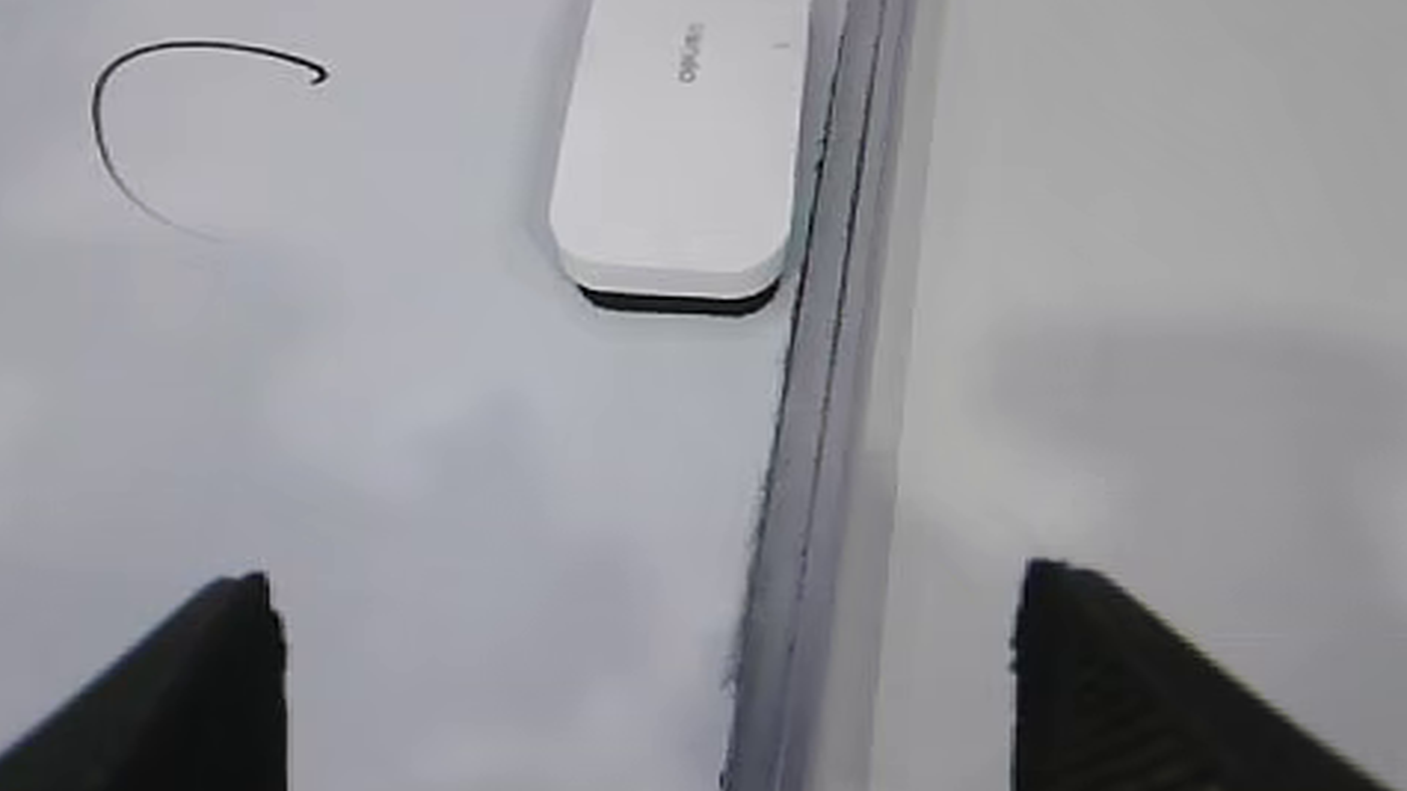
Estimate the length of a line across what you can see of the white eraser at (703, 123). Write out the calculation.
True span ≈ 6.0 cm
Edge pixels: (570, 111), (797, 133)
Apparent span = √((797 − 570)² + (133 − 111)²) = 228 px
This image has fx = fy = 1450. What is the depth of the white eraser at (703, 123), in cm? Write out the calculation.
Distance = focal length × true span ÷ apparent span = 1450 × 6.0 ÷ 228 = 38.2 cm
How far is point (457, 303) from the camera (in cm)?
38.3
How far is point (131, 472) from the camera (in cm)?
35.5
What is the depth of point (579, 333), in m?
0.38
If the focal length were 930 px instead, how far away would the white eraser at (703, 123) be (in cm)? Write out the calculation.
Distance = focal length × true span ÷ apparent span = 930 × 6.0 ÷ 228 = 24.5 cm
